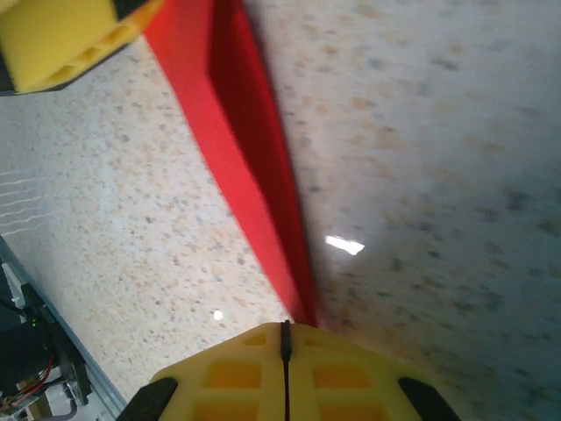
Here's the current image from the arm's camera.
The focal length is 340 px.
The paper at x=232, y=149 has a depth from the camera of 9.4 centimetres.
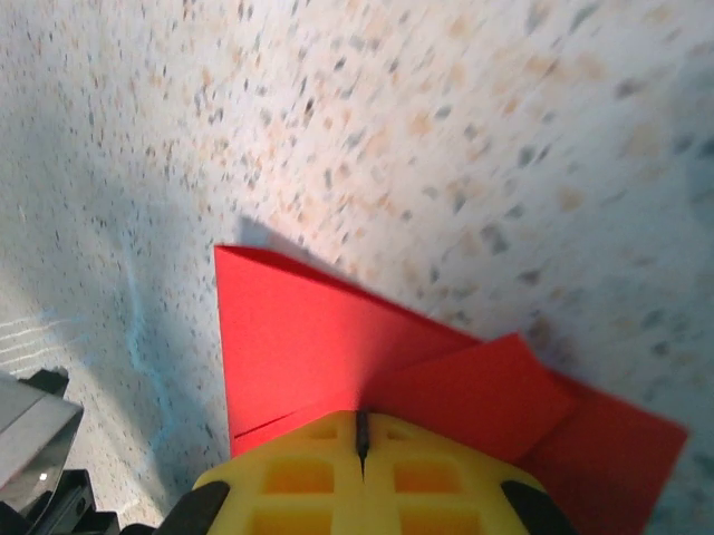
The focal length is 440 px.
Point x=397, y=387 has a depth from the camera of 8.3 centimetres.
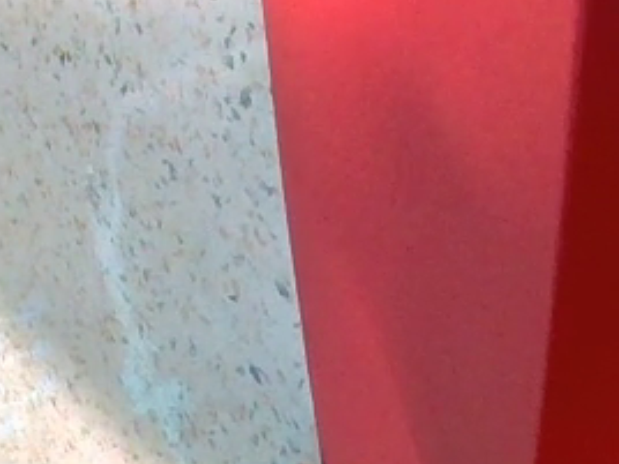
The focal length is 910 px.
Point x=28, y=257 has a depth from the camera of 29.2 centimetres.
